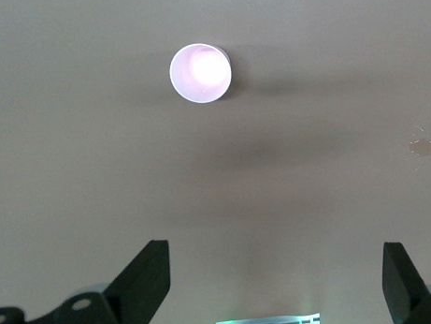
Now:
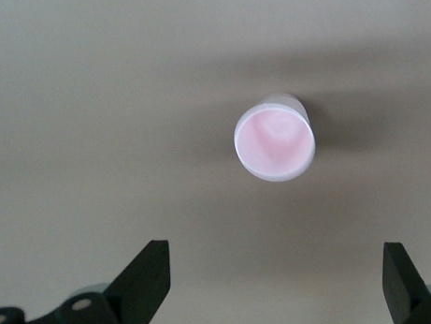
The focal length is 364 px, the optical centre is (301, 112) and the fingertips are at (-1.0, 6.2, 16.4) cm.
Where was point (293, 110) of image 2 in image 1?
[216, 48]
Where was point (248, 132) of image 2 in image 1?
[180, 62]
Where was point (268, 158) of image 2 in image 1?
[196, 87]
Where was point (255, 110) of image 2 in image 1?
[186, 47]
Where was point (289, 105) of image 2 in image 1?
[214, 46]
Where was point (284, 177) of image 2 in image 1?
[207, 97]
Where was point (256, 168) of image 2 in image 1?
[185, 91]
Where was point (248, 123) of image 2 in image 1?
[180, 55]
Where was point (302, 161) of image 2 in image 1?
[221, 86]
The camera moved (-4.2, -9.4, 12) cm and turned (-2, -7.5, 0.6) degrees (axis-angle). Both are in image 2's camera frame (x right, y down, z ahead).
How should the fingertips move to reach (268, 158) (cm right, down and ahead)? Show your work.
In image 1: (196, 87)
Lens distortion: small
Corrected for the turn = (196, 87) rotated by (2, 7.5, -0.6) degrees = (245, 76)
Shift in y = 76 - 158 = -82 px
Pixels from centre = 76 - 112 = -36 px
Depth = (focal length * move down - pixels from centre * move ahead) / shift = (364 * (-9.4) - (-36) * 12) / (-82) = (-3421.6 - (-432)) / (-82) = -2989.6 / (-82) = 36.5 cm
Right of the camera = (x - centre x) * depth / focal length = (268 - 301) * 36.5 / 364 = -3.3 cm
Down from the camera = (y - centre y) * depth / focal length = (158 - 112) * 36.5 / 364 = 4.6 cm
Offset = (right, down, depth) - fingertips = (-3.3, 4.6, 36.5) - (-1.0, 6.2, 16.4) = (-2.3, -1.6, 20.1) cm
Between the fingers? no
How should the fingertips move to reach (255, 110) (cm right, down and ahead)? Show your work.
In image 1: (186, 47)
Lens distortion: small
Corrected for the turn = (186, 47) rotated by (2, 7.5, -0.6) degrees = (235, 37)
Shift in y = 37 - 110 = -73 px
Pixels from centre = 37 - 112 = -75 px
Depth = (focal length * move down - pixels from centre * move ahead) / shift = (364 * (-9.4) - (-75) * 12) / (-73) = (-3421.6 - (-900)) / (-73) = -2521.6 / (-73) = 34.5 cm
Right of the camera = (x - centre x) * depth / focal length = (255 - 301) * 34.5 / 364 = -4.4 cm
Down from the camera = (y - centre y) * depth / focal length = (110 - 112) * 34.5 / 364 = -0.2 cm
Offset = (right, down, depth) - fingertips = (-4.4, -0.2, 34.5) - (-1.0, 6.2, 16.4) = (-3.4, -6.4, 18.1) cm
Between the fingers? no
